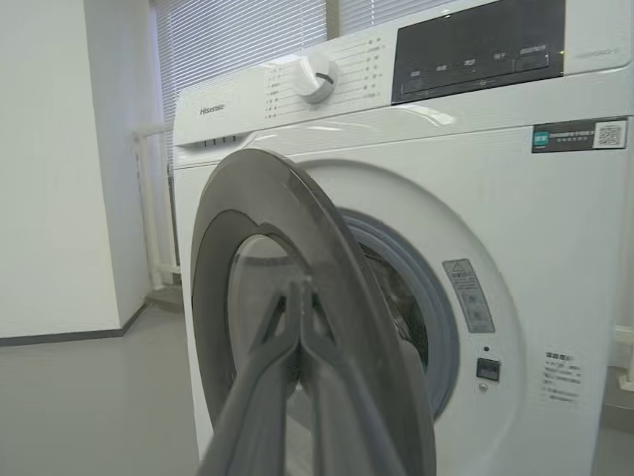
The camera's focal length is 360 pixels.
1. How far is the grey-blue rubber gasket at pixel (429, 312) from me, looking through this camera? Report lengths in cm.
37.6cm
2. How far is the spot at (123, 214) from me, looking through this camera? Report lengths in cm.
163.7cm
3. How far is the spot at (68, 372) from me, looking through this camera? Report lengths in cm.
120.0cm
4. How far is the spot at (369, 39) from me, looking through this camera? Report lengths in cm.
37.8cm
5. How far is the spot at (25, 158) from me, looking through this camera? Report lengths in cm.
138.3cm
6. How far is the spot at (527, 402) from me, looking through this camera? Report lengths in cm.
33.7cm
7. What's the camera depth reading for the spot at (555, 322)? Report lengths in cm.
31.3cm
